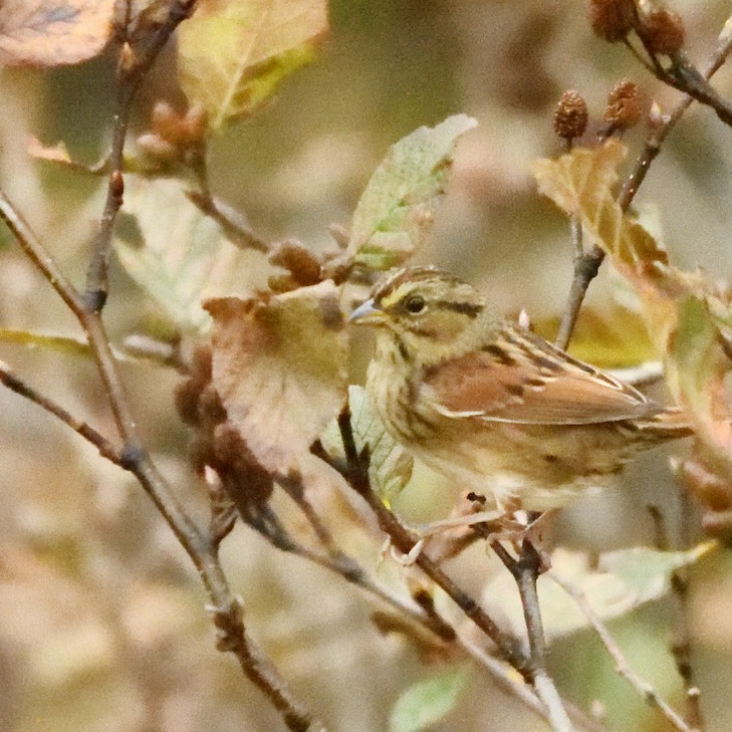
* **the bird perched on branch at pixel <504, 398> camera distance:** 25 inches
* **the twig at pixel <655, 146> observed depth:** 20 inches
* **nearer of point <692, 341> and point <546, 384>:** point <692, 341>
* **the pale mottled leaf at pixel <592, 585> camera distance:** 23 inches
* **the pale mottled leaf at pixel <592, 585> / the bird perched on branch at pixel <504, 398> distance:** 3 inches
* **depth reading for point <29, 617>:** 34 inches
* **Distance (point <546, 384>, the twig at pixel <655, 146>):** 6 inches
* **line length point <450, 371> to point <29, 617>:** 12 inches
